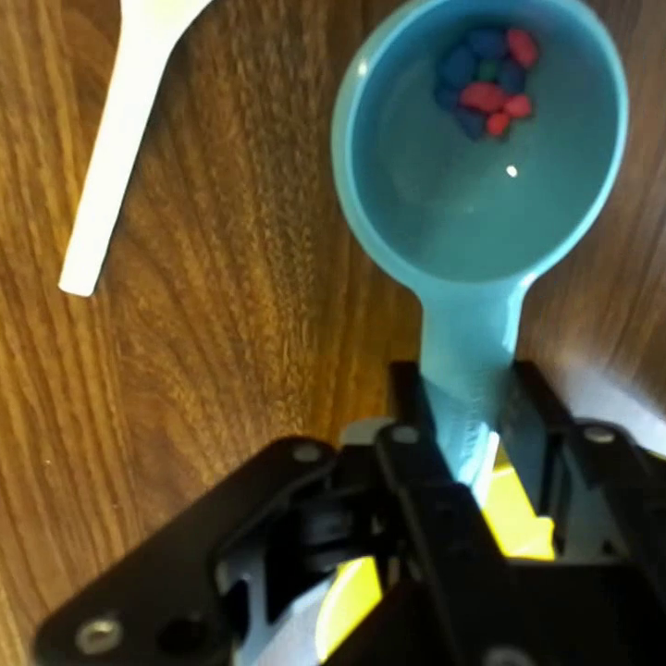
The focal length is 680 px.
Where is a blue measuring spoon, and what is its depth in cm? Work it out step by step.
Position in the image: (480, 213)
Edge pixels: (333, 172), (556, 263)
Size in the image = √((556 - 333)² + (263 - 172)²) = 241 px
True size ≈ 5.4 cm
Distance from the camera = focal length · true size / size in the image = 680 · 5.4 / 241 = 15.2 cm
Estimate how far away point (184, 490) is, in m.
0.30
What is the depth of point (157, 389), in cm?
27.0
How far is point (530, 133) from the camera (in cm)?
15.9
